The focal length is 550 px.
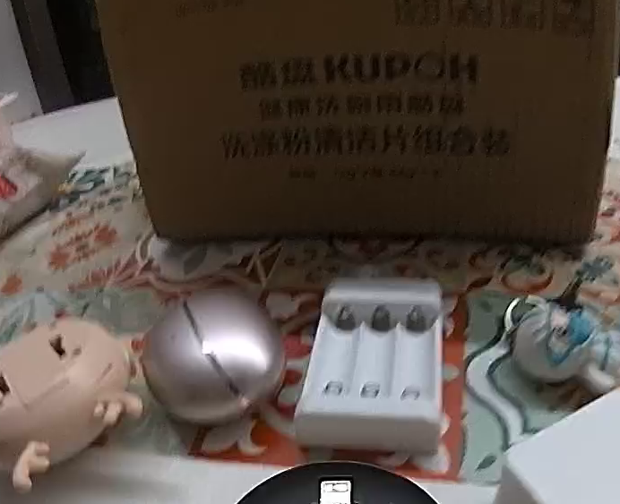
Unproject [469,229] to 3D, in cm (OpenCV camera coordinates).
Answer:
(7.4, -1.3, 25.4)

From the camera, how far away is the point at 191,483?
165 millimetres

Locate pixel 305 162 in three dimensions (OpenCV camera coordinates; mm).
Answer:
(-2, -42, 254)

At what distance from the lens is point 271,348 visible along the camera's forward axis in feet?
0.598

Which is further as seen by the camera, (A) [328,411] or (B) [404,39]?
(B) [404,39]

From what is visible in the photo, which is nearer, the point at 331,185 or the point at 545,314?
the point at 545,314

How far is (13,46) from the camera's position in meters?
1.584

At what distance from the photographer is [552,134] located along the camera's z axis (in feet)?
0.712

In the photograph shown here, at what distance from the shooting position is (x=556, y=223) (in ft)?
0.788

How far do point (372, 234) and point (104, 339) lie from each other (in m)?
0.144

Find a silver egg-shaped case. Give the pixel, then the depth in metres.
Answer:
(212, 356), 0.176 metres

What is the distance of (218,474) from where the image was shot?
16.7cm

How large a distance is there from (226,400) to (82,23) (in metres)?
1.838

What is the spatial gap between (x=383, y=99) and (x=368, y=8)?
0.134 feet

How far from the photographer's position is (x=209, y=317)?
191mm

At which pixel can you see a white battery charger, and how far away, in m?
(378, 370), 0.187 m

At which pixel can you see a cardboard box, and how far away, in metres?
[369,92], 0.228 metres

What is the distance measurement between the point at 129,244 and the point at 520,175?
0.216 metres

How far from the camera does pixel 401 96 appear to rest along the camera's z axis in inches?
8.91

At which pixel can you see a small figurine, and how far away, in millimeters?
[557,343], 169 millimeters

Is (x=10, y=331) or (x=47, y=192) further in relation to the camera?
(x=47, y=192)
